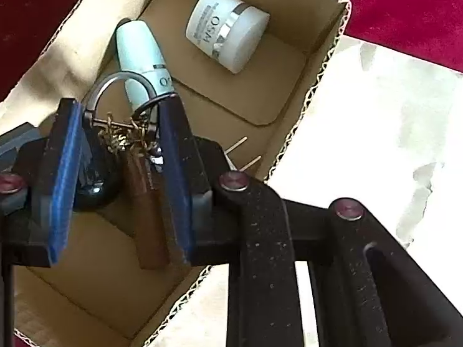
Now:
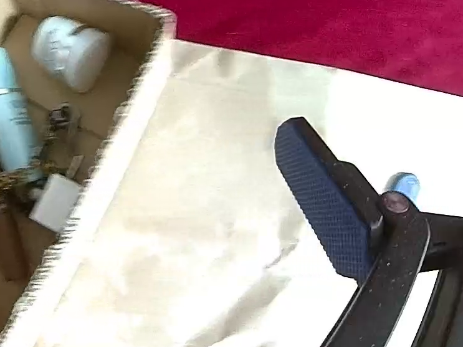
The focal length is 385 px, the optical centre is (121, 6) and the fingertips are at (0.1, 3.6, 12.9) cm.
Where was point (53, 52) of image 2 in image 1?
[212, 28]
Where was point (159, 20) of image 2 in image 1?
[343, 6]
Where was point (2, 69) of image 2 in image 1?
[147, 43]
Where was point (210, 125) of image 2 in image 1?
[351, 117]
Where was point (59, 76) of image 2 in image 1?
[214, 55]
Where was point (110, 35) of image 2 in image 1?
[269, 16]
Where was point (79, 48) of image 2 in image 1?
[241, 27]
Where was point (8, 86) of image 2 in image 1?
[157, 62]
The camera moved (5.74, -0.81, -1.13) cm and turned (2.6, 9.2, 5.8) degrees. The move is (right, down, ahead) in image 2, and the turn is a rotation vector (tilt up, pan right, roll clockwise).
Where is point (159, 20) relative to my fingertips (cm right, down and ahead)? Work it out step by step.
Match in image 1: (343, 6)
Lens distortion: too large to triangulate
Depth ≈ 18.4 cm
Right of the camera = (x − centre x) × depth ÷ focal length = (159 − 121) × 18.4 ÷ 385 = 1.8 cm
Down from the camera = (y − centre y) × depth ÷ focal length = (20 − 6) × 18.4 ÷ 385 = 0.7 cm
Offset = (right, down, depth) − fingertips = (1.8, 0.7, 18.4) − (0.1, 3.6, 12.9) = (1.7, -2.9, 5.5) cm
Is that point where the fingertips would close? no
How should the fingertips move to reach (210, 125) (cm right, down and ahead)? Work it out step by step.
Match in image 1: (351, 117)
Lens distortion: too large to triangulate
Depth ≈ 21.8 cm
Right of the camera ≈ 5.3 cm
Down from the camera ≈ 7.1 cm
Offset = (right, down, depth) − fingertips = (5.3, 7.1, 21.8) − (0.1, 3.6, 12.9) = (5.2, 3.5, 8.9) cm
Is that point where the fingertips would close? no
